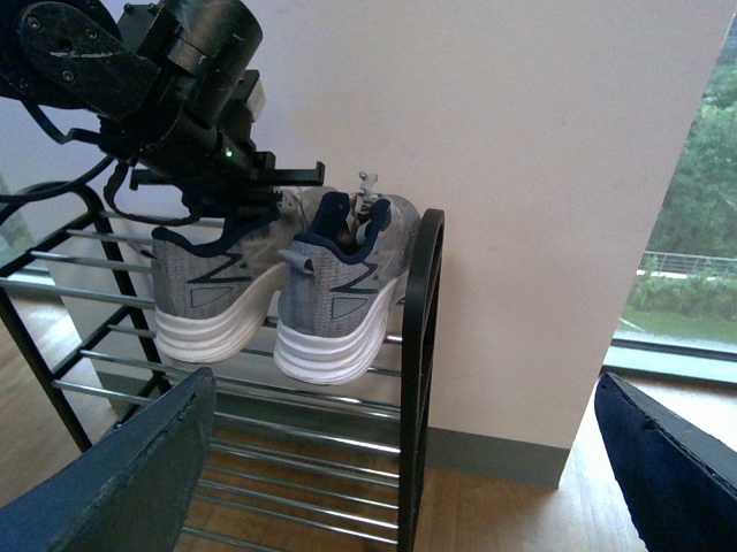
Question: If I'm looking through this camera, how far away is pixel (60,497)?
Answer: Roughly 6.3 cm.

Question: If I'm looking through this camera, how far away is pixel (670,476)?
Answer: Roughly 7.7 cm.

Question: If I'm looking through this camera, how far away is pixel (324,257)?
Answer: Roughly 33.4 cm.

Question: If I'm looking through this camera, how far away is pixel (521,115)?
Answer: Roughly 47.5 cm.

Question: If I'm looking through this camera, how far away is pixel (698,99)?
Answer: Roughly 43.7 cm.

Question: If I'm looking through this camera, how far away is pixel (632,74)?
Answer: Roughly 43.7 cm.

